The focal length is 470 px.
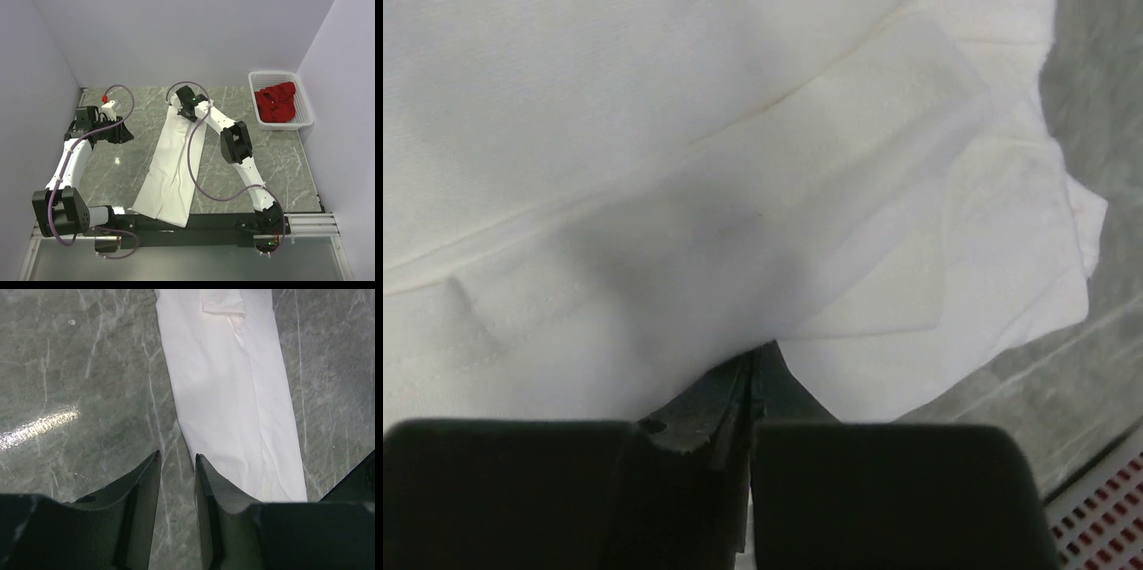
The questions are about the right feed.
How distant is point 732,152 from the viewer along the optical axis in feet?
0.379

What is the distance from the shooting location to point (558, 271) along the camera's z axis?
112 millimetres

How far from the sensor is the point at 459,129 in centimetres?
9.3

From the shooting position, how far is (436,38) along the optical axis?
86mm

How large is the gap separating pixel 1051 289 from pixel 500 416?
19.6cm

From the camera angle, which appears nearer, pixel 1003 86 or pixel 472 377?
pixel 472 377

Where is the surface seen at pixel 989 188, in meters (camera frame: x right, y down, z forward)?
(0.071, -0.031, 0.153)

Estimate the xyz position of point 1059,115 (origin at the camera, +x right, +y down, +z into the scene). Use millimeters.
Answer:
(104, -60, 167)

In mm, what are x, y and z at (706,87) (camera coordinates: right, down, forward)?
(-15, -45, 108)

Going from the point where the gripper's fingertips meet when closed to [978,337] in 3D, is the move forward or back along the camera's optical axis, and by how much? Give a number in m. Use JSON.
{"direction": "forward", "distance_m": 0.031}

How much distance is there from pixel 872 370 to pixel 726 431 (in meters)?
0.109

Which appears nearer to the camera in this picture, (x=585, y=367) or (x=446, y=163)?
(x=446, y=163)

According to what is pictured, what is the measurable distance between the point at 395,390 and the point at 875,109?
0.137 m

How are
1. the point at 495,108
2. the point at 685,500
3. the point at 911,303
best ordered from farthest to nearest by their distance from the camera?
the point at 911,303
the point at 495,108
the point at 685,500

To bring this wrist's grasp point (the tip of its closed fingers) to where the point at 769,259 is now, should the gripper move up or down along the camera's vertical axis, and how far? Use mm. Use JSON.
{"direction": "up", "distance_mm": 25}

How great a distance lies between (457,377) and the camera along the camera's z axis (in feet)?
0.368

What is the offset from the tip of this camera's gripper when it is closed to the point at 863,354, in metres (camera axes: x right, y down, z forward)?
(0.038, 0.007, 0.017)

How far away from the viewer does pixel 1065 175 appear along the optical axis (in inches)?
6.38

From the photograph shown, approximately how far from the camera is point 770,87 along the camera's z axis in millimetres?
114

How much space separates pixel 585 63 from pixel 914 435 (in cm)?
9.8

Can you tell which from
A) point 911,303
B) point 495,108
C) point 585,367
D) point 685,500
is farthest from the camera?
point 911,303

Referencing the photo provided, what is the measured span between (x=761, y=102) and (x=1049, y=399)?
0.259 meters

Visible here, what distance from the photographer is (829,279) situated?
14.2 cm

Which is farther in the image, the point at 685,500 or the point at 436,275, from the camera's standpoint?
the point at 436,275

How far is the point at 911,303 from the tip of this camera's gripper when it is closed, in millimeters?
55

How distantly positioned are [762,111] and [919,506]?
10.3 cm

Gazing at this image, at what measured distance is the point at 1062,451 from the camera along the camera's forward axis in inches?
12.71
